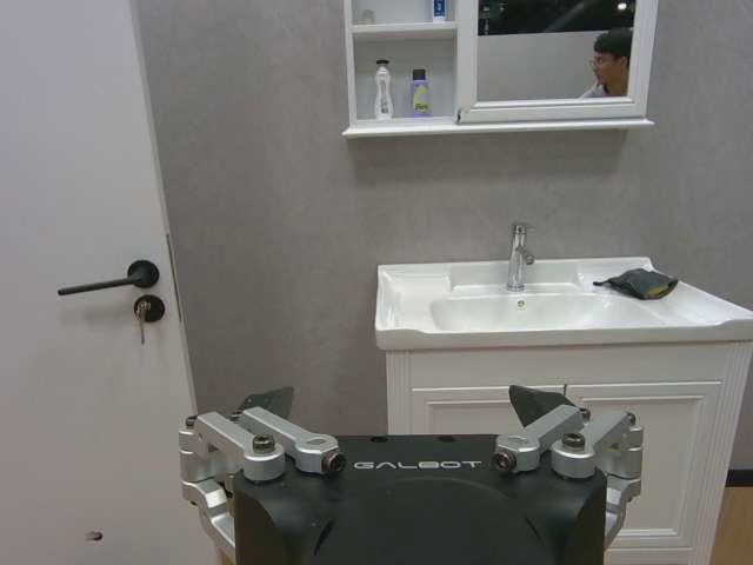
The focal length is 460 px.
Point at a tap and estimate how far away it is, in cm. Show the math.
Position in the image: (521, 258)
Endpoints: (519, 290), (525, 224)
Size in pixels = √((525 - 519)² + (290 - 224)²) = 66 px
Real size ≈ 19.0 cm
Depth = focal length · real size / size in pixels = 460 · 19.0 / 66 = 132.4 cm
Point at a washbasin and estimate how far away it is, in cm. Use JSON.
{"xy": [435, 305], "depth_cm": 124.8}
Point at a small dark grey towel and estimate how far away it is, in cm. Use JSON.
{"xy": [647, 285], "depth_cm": 118.1}
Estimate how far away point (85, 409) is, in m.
0.866
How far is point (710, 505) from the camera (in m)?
1.061
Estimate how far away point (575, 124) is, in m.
1.164
